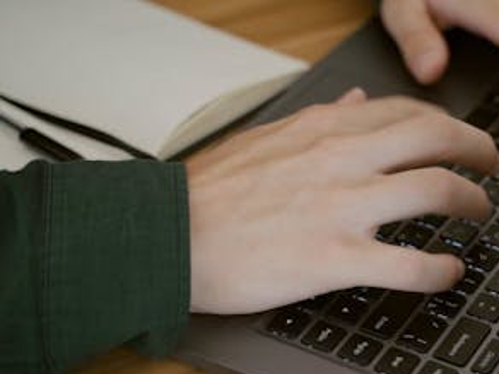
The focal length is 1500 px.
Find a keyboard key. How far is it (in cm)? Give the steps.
Pixel: (392, 313)
Edges: (369, 332), (421, 294)
Apparent size = sqrt((421 - 369)**2 + (332 - 294)**2) = 64 px
True size ~ 3.4 cm
Depth = focal length * true size / apparent size = 1500 * 3.4 / 64 = 79.7 cm
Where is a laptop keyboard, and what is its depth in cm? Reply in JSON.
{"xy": [496, 250], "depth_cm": 83.9}
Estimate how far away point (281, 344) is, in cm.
78.4
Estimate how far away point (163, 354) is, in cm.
78.8
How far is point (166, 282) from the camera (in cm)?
77.9
